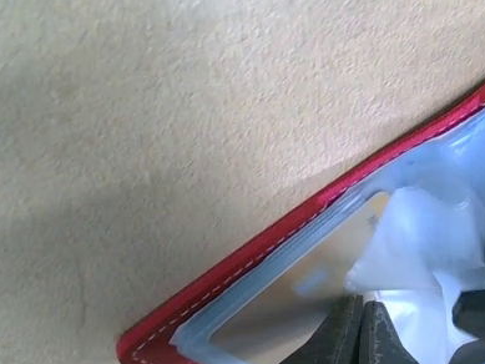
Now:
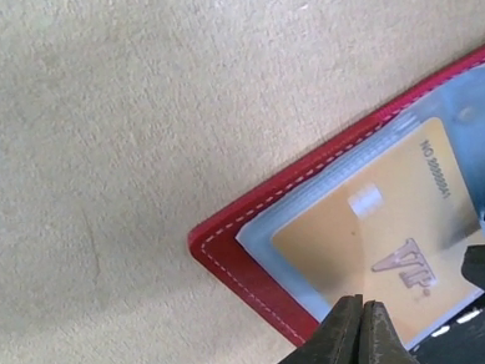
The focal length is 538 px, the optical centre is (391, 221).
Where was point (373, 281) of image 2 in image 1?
hidden
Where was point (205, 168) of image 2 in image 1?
[220, 208]
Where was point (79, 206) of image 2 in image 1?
[73, 253]
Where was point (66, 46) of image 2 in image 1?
[88, 76]
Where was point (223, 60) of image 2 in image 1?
[262, 93]
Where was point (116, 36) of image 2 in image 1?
[149, 66]
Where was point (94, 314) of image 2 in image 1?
out of view
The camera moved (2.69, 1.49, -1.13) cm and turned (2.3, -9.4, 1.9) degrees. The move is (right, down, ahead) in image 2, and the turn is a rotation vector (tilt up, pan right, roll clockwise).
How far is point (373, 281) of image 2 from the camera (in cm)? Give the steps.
Match in image 1: hidden, so can't triangulate
Depth ≈ 16.9 cm
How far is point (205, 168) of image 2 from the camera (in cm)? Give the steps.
Match in image 1: (220, 208)
Lens distortion: small
With the camera's turn undone = (220, 208) rotated by (-2.3, 9.4, -1.9) degrees = (313, 234)
Disparity in x = 313 − 205 = 108 px
Pixels from centre = 313 − 391 = -78 px
Depth = (focal length × move right − pixels from centre × move ahead) / disparity = (538 × 2.69 − (-78) × (-1.13)) / 108 = (1447.22 − 88.14) / 108 = 1359.08 / 108 = 12.6 cm
